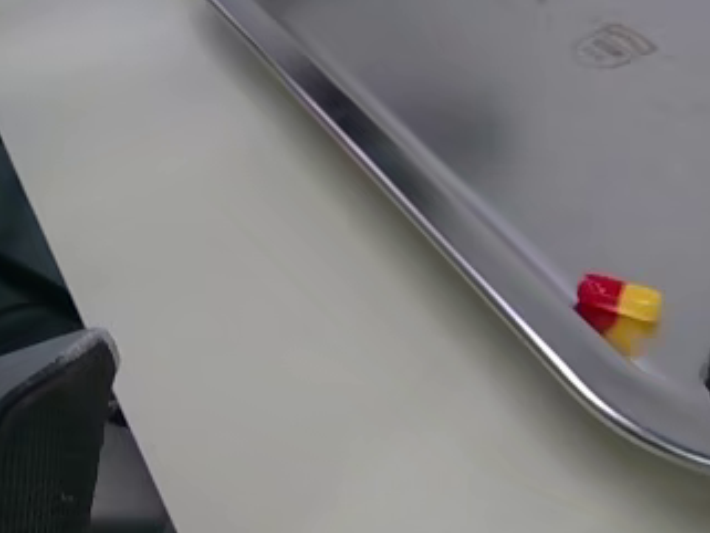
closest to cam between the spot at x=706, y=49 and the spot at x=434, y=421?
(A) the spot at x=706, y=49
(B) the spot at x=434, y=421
B
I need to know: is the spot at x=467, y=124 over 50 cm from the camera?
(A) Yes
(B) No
B
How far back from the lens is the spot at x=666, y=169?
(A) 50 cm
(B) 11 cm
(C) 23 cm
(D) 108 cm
C
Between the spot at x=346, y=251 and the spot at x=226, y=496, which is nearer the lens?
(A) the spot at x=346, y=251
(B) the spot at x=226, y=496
B
